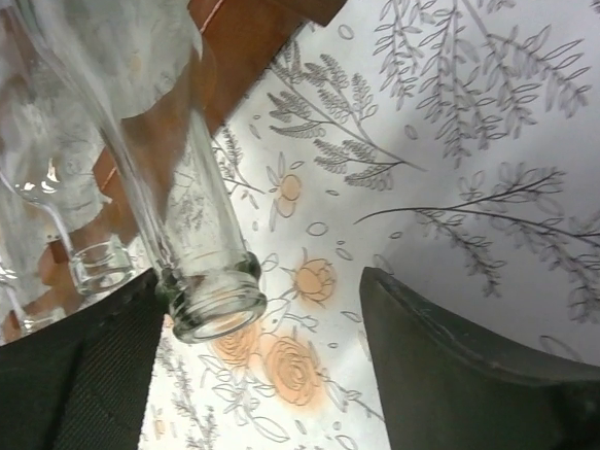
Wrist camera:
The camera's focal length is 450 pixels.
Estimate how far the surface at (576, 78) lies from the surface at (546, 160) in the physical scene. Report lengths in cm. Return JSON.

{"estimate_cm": 2.1}

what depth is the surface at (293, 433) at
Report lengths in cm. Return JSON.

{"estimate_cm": 18.1}

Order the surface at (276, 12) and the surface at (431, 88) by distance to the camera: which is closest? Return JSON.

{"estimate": "surface at (431, 88)"}

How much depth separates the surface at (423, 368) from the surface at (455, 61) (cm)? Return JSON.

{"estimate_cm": 4.0}

